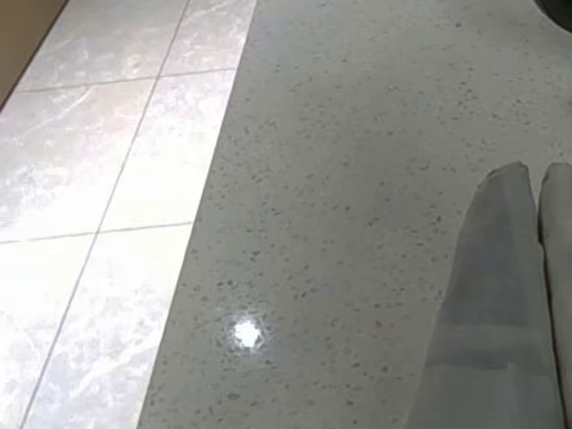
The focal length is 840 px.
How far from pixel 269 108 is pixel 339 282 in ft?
0.536

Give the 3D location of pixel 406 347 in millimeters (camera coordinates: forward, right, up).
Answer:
(364, 53, -58)

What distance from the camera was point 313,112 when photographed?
20.45 inches

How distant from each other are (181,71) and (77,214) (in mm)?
669

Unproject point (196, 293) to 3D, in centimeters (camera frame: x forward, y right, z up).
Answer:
(42.0, -4.0, -3.8)

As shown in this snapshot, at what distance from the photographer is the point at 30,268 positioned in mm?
1935

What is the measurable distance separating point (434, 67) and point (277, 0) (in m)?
0.159

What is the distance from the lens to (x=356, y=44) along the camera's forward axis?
0.575 m

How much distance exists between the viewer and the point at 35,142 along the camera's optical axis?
2.365 meters

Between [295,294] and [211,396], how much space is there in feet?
0.209

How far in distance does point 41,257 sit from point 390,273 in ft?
5.443

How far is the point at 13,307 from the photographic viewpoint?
6.052ft

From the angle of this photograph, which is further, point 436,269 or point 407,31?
point 407,31

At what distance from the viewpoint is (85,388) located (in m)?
1.619

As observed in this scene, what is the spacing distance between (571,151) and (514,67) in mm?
96

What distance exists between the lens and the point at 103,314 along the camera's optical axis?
176.2cm

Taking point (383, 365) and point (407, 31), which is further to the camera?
point (407, 31)

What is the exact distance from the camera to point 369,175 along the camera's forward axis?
46.2 centimetres

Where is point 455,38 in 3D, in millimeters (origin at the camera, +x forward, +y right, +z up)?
(558, 114, 118)

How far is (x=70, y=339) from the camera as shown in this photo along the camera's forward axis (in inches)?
68.06
